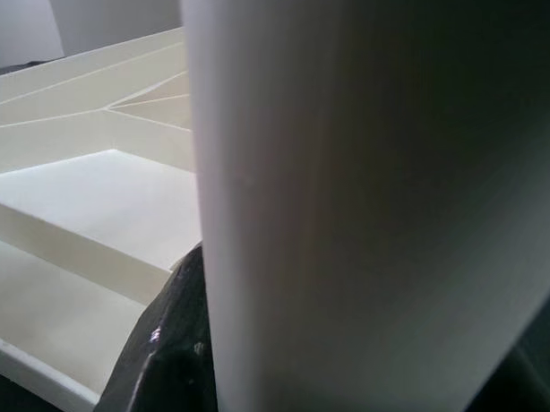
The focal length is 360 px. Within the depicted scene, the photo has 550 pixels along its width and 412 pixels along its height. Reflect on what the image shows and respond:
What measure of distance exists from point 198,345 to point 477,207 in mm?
47

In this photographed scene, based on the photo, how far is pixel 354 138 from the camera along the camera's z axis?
45 millimetres

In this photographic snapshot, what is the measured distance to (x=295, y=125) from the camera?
47 mm

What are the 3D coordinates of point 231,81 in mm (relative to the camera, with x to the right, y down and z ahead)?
(-6, -17, 49)

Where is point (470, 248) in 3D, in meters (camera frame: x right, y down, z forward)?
(0.028, 0.006, 0.052)

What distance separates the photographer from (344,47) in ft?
0.14

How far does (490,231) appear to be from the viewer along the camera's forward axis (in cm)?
5.1

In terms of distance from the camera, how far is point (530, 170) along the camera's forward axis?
0.154 ft

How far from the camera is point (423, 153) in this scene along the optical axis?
0.04m

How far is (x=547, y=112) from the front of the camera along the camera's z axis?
4.3 centimetres

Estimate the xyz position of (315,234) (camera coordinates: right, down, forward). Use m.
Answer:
(0.006, 0.004, 0.052)

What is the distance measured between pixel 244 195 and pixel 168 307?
2.5cm

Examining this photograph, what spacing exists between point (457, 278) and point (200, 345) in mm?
41

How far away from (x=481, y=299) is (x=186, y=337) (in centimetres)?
4.7

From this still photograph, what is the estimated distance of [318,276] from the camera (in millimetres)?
54

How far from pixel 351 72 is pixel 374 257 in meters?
0.03

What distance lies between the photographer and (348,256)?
5.2 cm
